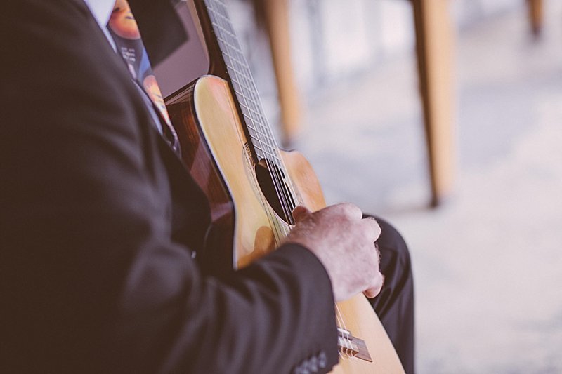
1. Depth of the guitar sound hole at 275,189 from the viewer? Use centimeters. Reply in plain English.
Approximately 115.2cm.
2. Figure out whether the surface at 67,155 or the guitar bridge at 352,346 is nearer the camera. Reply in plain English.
Looks like the surface at 67,155.
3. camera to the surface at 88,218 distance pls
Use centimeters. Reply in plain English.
Looks like 85.0cm.
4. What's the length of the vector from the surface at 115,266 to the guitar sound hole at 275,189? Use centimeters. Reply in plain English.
My estimate is 34.5cm.
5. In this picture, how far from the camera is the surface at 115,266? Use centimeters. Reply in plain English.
Roughly 86.3cm.
